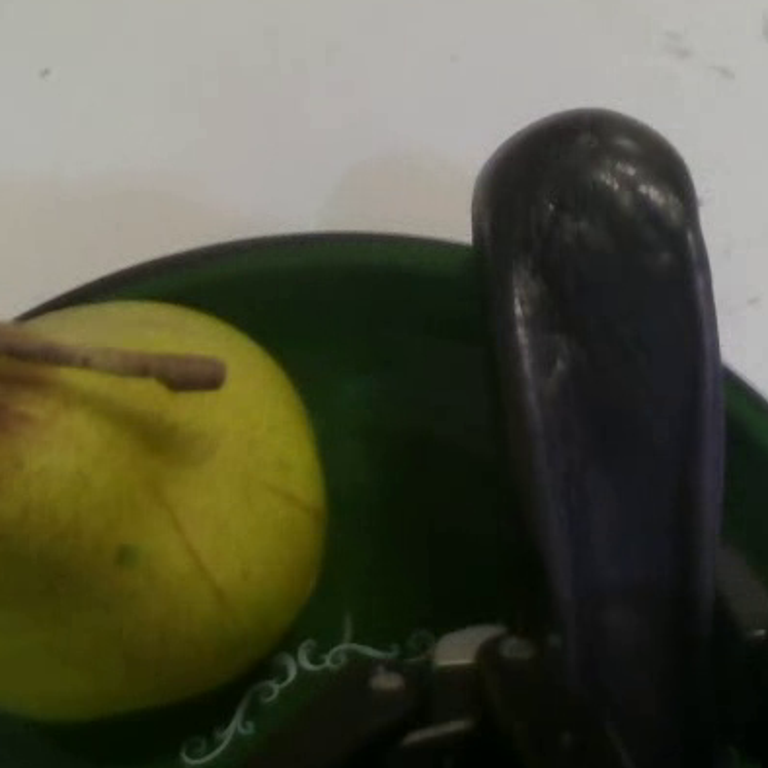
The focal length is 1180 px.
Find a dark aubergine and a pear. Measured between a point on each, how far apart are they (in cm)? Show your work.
Dark aubergine: at (607, 412), depth ~ 16.5 cm
Pear: at (90, 507), depth ~ 17.6 cm
Gap across the image ~ 7.6 cm
Depth gap = 17.6 - 16.5 = 1.1 cm
Straight-line distance = sqrt(gap across the image**2 + depth gap**2) = sqrt(7.6**2 + 1.1**2) = 7.7 cm
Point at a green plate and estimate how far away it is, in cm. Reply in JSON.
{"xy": [404, 507], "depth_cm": 25.2}
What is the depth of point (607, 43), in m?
0.316
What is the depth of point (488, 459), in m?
0.254
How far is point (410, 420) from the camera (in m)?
0.258
